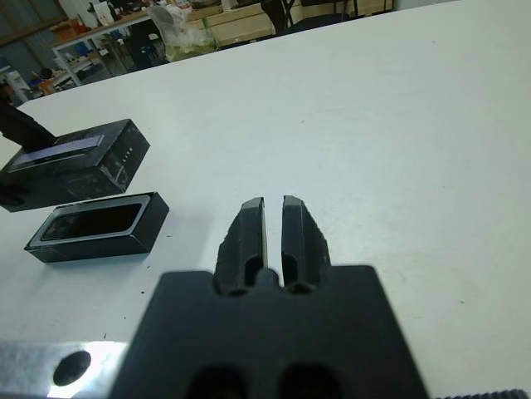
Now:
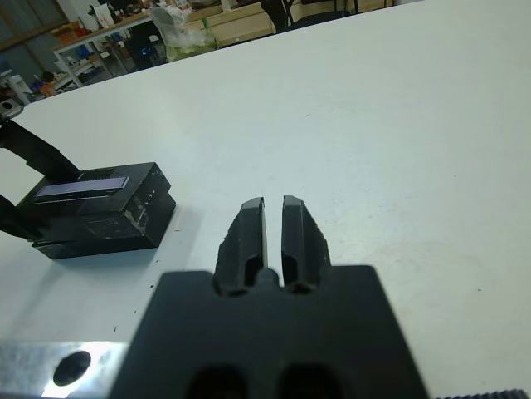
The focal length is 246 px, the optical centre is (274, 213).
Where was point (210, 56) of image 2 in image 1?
[209, 56]
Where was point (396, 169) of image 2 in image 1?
[387, 178]
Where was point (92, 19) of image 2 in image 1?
[91, 16]
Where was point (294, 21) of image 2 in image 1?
[294, 22]
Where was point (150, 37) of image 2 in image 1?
[150, 36]
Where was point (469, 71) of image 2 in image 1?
[463, 80]
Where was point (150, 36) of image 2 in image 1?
[150, 34]
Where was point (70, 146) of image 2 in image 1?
hidden
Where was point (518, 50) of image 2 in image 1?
[513, 59]
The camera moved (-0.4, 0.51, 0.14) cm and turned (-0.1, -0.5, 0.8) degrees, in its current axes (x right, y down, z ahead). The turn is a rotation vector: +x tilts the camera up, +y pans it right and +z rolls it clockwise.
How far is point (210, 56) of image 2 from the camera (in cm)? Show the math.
Same point in image 1: (209, 56)
Lens distortion: small
Without the rotation = (209, 56) rotated by (0.1, 0.5, -0.8) degrees = (209, 57)
Shift in x = 209 - 210 = -1 px, too small to triangulate
Depth ≈ 56.2 cm
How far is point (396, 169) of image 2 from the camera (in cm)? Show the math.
Same point in image 1: (387, 178)
Lens distortion: small
Without the rotation = (387, 178) rotated by (0.1, 0.5, -0.8) degrees = (389, 176)
Shift in x = 389 - 396 = -7 px, too small to triangulate
Depth ≈ 19.2 cm
